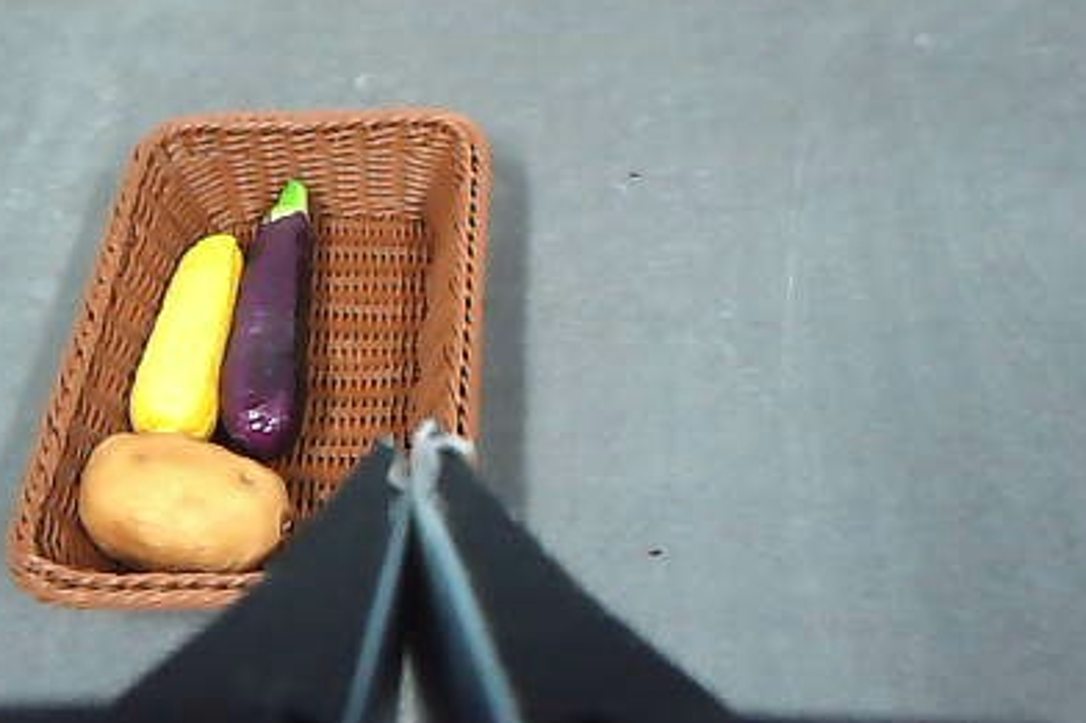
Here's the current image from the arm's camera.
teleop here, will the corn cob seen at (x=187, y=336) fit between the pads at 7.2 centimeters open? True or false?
True
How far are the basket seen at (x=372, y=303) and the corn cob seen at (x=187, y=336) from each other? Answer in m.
Roughly 0.109 meters in a straight line.
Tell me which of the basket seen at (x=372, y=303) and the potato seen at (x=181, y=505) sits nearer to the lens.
The potato, I think.
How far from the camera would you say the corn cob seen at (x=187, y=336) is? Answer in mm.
It's 587 millimeters away.
